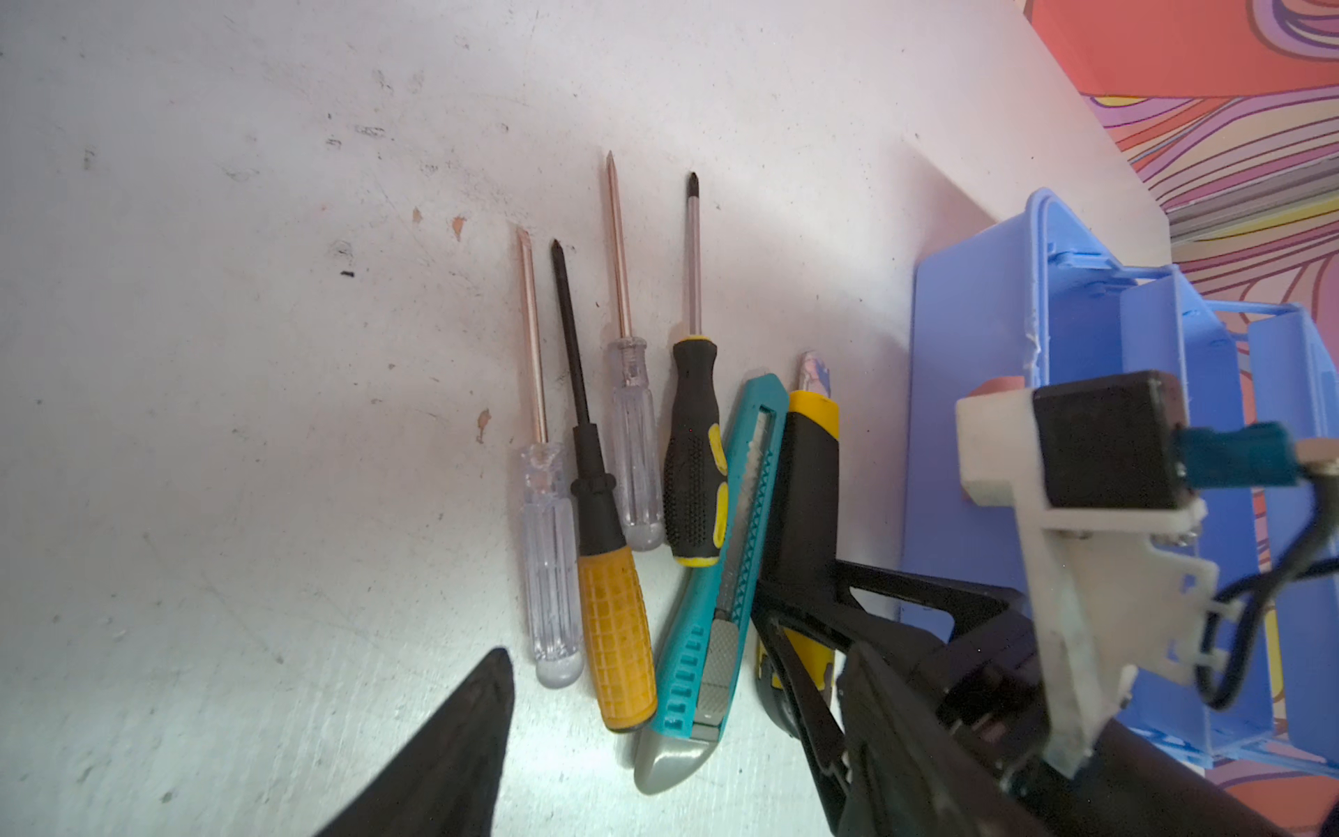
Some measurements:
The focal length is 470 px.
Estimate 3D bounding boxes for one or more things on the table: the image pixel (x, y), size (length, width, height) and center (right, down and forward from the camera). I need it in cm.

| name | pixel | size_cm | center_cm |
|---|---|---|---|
| yellow handle screwdriver | [619, 650] | [15.5, 1.8, 2.2] | [-2.9, 2.0, 16.5] |
| black yellow screwdriver | [695, 492] | [14.1, 1.9, 2.3] | [0.8, -1.9, 19.0] |

